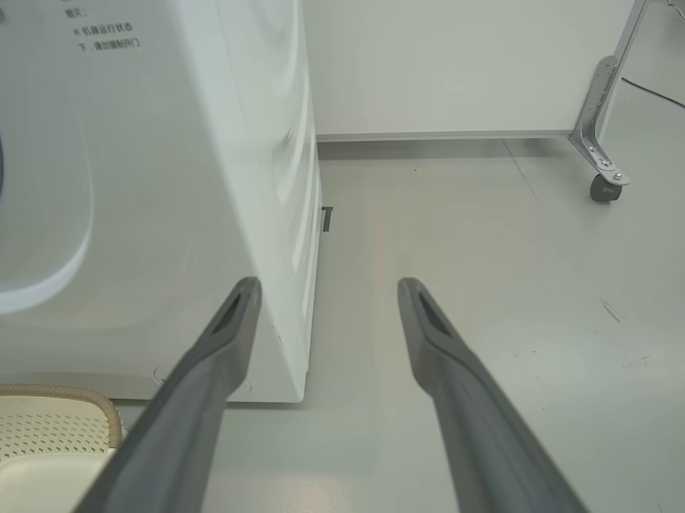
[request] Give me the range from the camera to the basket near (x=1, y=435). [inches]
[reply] Its depth is about 13.7 inches.
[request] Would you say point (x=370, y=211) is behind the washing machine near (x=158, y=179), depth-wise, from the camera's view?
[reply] Yes.
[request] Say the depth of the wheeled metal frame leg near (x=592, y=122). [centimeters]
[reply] It's 74.2 centimeters away.
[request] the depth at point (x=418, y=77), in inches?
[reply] Its depth is about 27.0 inches.
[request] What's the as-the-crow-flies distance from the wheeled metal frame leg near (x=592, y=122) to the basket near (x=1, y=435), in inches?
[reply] Close to 42.7 inches.
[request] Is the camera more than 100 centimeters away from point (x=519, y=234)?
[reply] No.
